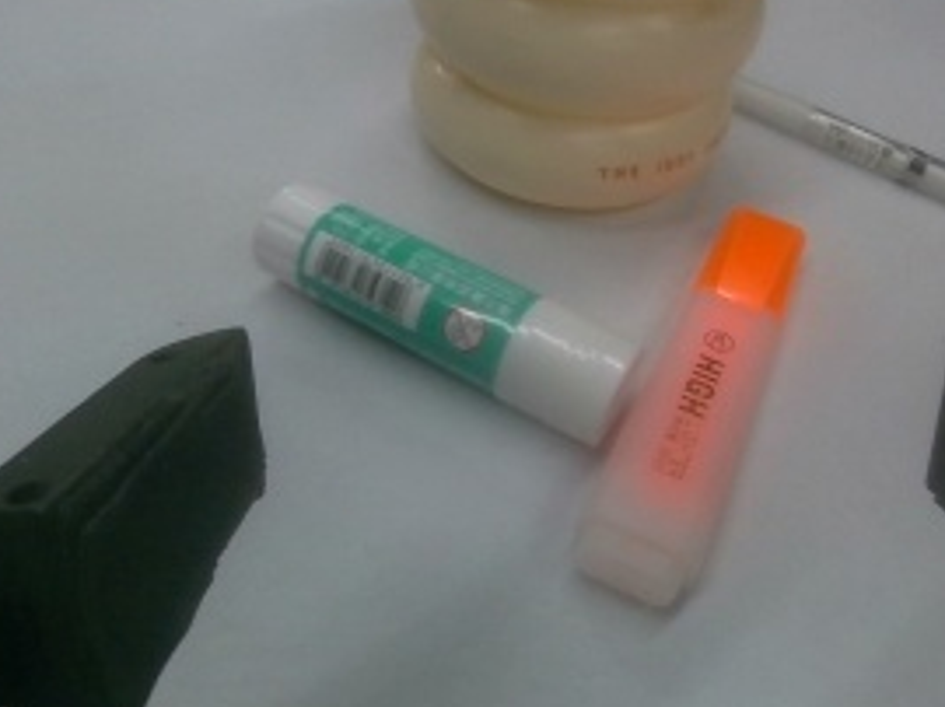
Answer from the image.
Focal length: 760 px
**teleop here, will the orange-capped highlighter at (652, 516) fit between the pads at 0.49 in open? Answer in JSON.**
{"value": false}

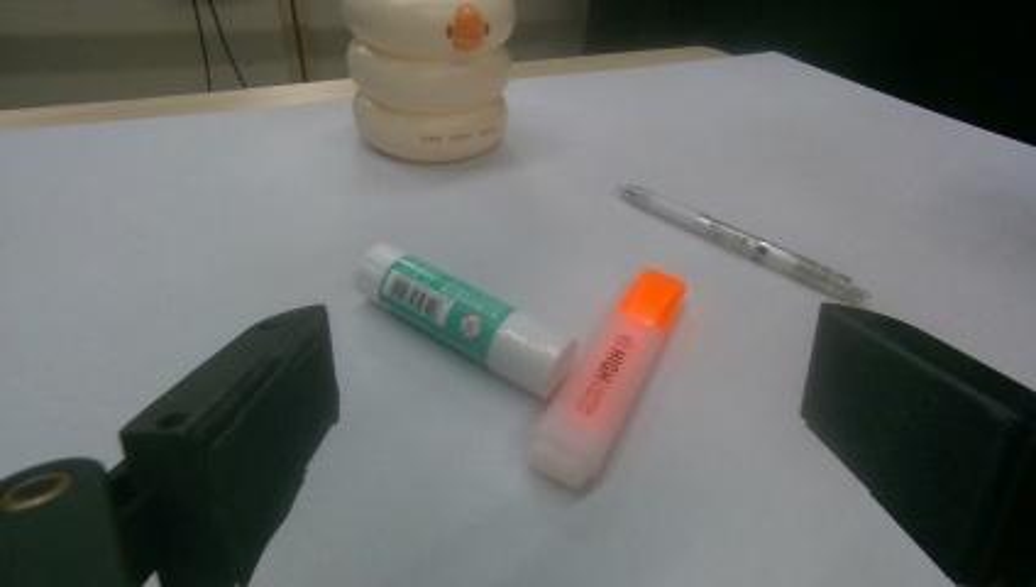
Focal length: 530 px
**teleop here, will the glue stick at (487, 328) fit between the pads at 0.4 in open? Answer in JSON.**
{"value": false}

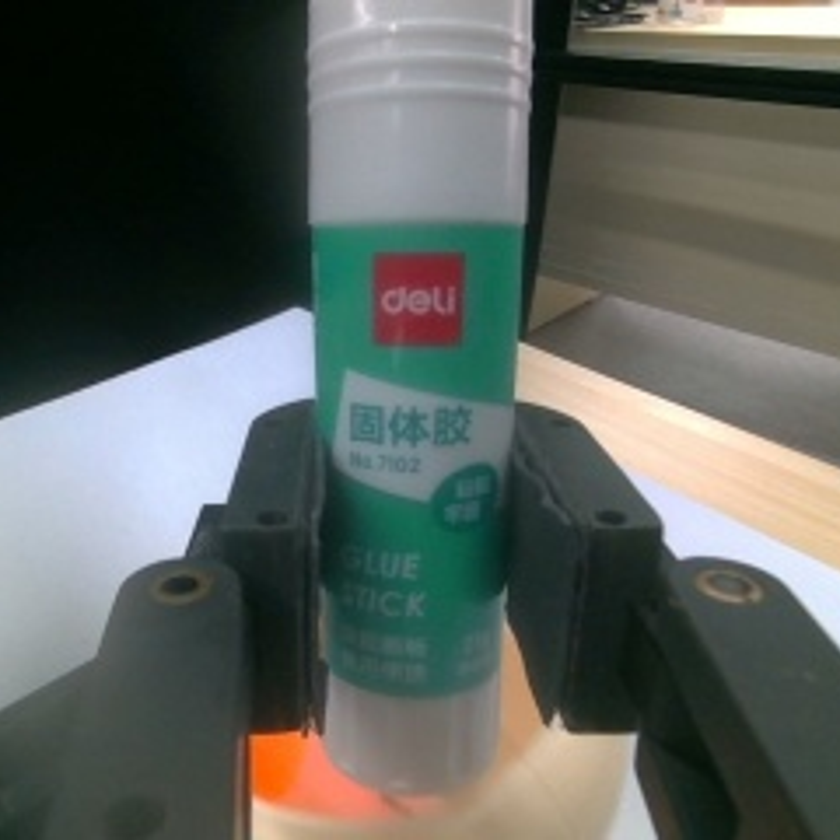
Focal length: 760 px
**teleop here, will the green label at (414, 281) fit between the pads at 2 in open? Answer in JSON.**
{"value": true}

